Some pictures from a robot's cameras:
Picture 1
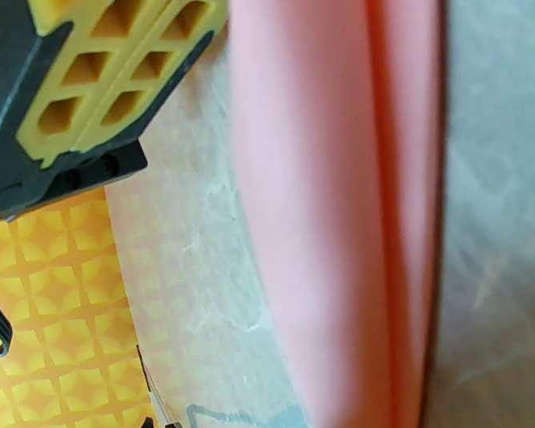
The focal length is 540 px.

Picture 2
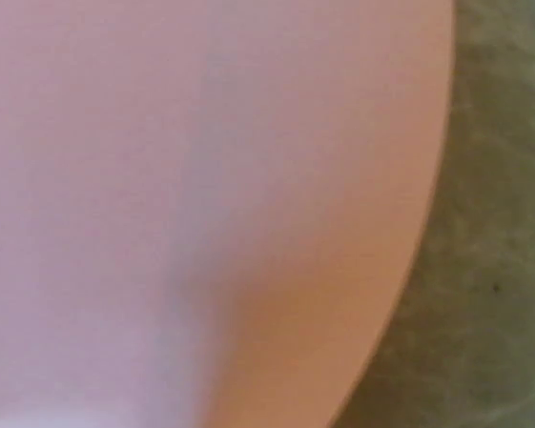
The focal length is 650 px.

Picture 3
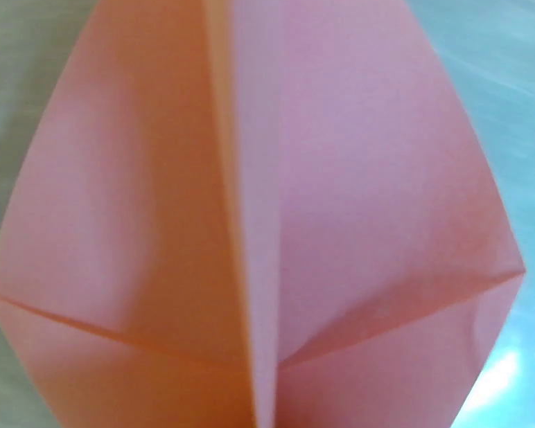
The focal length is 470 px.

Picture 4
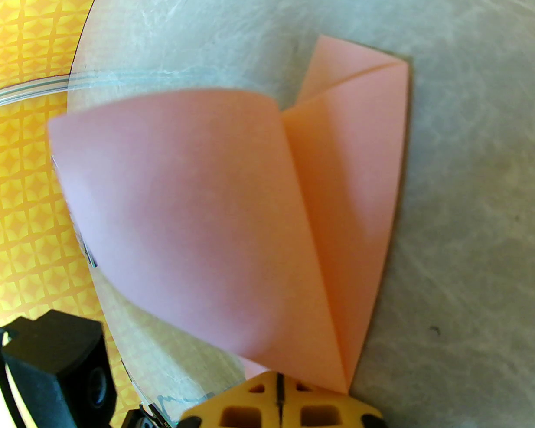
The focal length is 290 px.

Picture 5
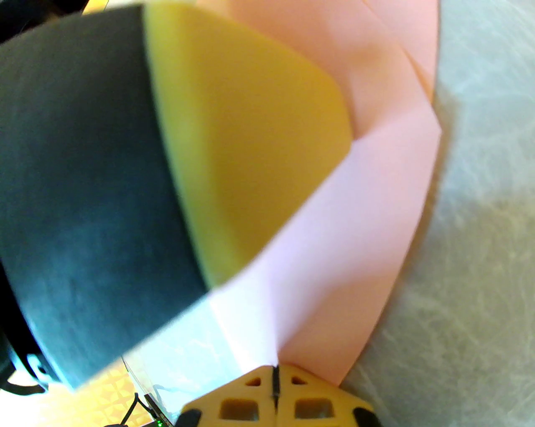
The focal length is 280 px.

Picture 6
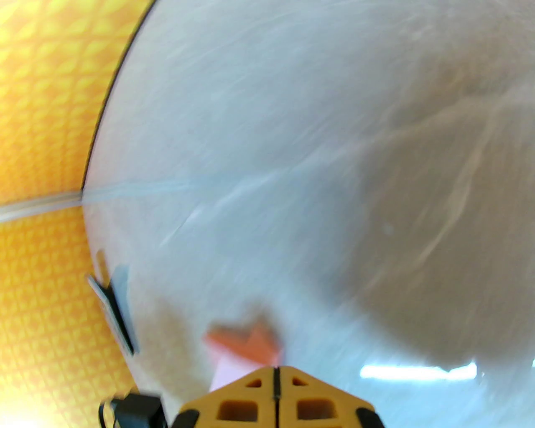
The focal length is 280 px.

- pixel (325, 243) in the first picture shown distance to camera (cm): 7.3
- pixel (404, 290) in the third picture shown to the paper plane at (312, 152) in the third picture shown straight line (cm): 3.5
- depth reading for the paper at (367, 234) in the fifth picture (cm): 5.8
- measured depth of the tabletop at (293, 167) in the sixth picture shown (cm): 10.9
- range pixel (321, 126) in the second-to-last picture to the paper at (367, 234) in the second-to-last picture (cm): 2.7
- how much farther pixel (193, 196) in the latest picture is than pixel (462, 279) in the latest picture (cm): 9.9
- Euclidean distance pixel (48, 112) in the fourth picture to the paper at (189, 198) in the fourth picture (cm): 73.2
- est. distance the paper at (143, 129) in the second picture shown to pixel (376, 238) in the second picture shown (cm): 3.1
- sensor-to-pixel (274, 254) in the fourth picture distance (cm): 6.7
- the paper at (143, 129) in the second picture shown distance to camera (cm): 7.8
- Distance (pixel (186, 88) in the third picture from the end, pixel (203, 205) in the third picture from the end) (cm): 5.5
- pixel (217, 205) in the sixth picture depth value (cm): 15.0
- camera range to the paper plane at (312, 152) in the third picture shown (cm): 9.8
